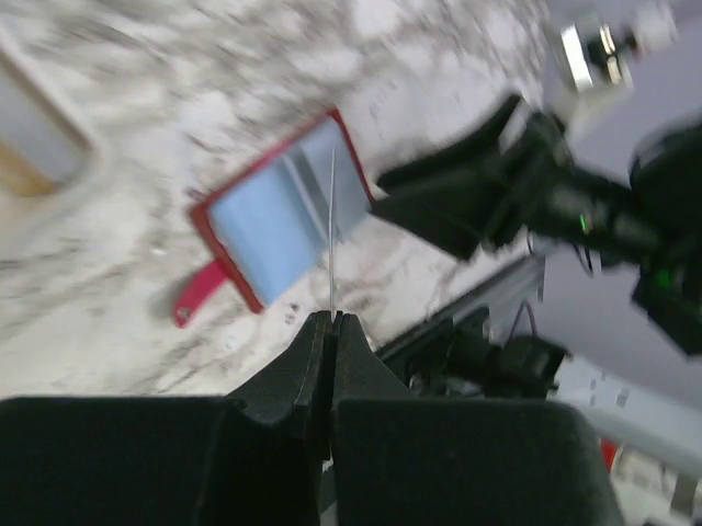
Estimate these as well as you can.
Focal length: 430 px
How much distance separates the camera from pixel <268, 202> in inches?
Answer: 12.8 in
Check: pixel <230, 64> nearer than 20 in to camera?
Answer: yep
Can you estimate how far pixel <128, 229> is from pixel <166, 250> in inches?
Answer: 1.1 in
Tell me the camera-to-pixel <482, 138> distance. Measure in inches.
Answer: 12.4 in
